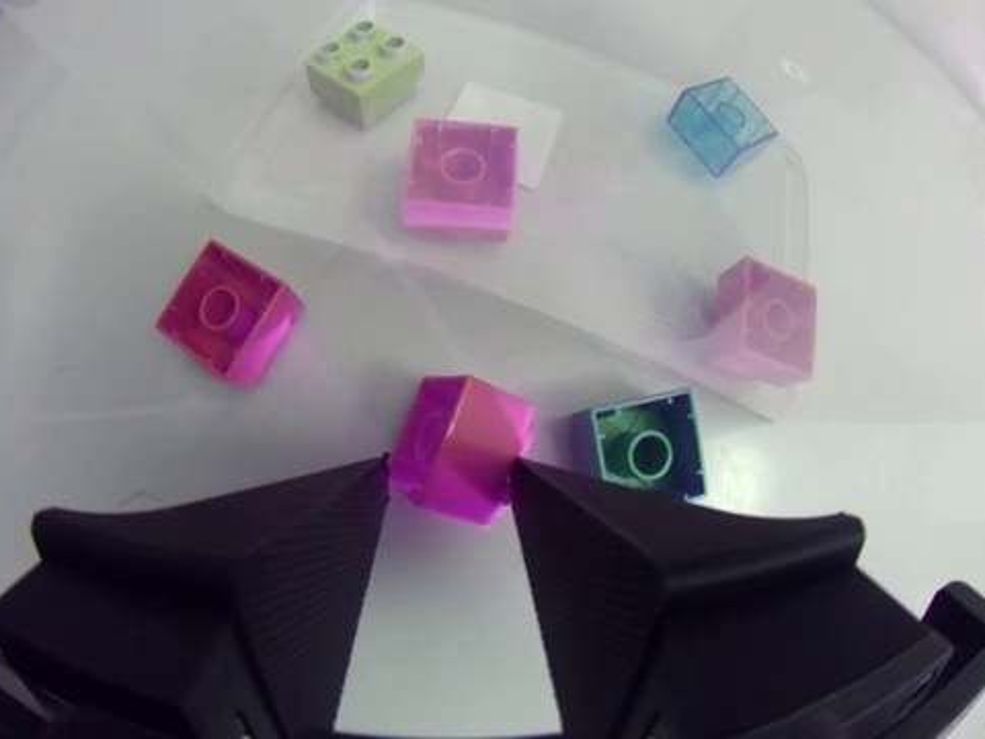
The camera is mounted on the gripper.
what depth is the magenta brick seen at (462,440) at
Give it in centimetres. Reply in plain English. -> From the viewpoint of this photo, the magenta brick seen at (462,440) is 10.9 cm away.
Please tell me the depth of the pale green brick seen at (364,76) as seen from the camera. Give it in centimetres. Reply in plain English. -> The pale green brick seen at (364,76) has a depth from the camera of 13.7 cm.
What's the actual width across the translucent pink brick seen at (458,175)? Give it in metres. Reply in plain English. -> The translucent pink brick seen at (458,175) has a width of 0.032 m.
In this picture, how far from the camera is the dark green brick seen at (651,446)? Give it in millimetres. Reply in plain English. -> The camera is separated from the dark green brick seen at (651,446) by 118 mm.
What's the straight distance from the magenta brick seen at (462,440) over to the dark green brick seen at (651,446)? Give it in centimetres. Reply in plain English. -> In the real scene, the magenta brick seen at (462,440) and the dark green brick seen at (651,446) are separated by 5.3 cm, point to point.
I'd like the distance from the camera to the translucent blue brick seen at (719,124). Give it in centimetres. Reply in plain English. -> Measured from the camera, the translucent blue brick seen at (719,124) is 13.5 cm away.
